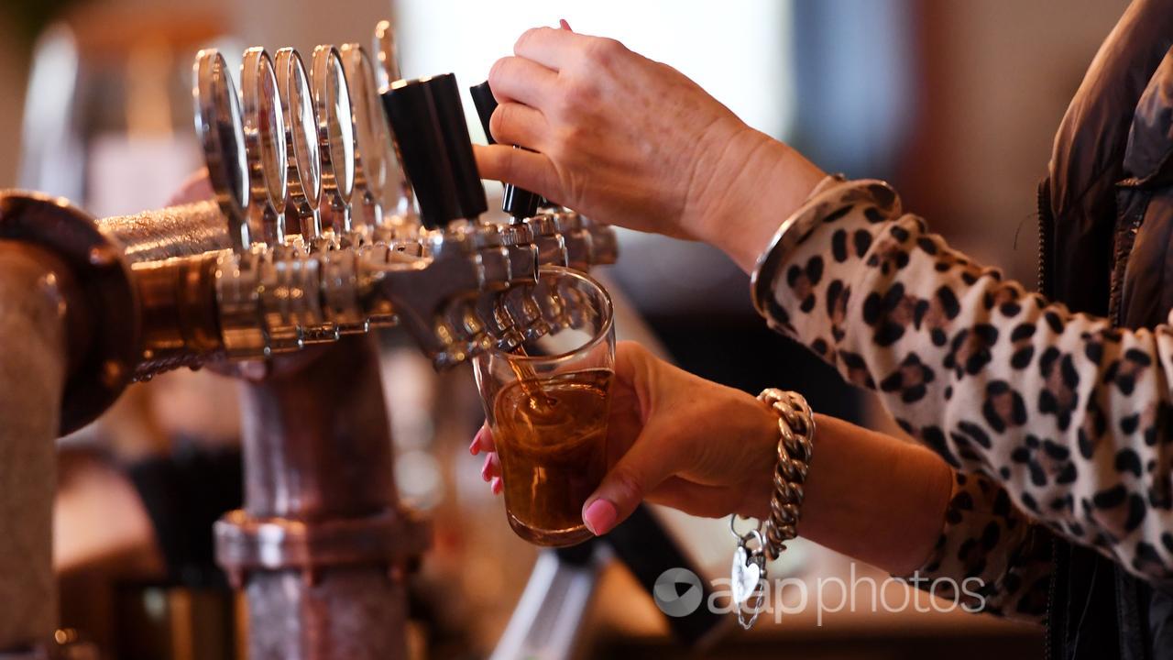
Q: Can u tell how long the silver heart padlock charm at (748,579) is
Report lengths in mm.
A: 46mm
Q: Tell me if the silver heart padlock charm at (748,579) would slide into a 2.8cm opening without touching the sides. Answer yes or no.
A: yes
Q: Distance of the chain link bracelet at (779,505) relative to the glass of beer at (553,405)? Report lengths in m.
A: 0.147m
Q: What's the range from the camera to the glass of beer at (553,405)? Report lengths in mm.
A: 857mm
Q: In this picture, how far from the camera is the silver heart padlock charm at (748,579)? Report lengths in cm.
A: 93.9cm
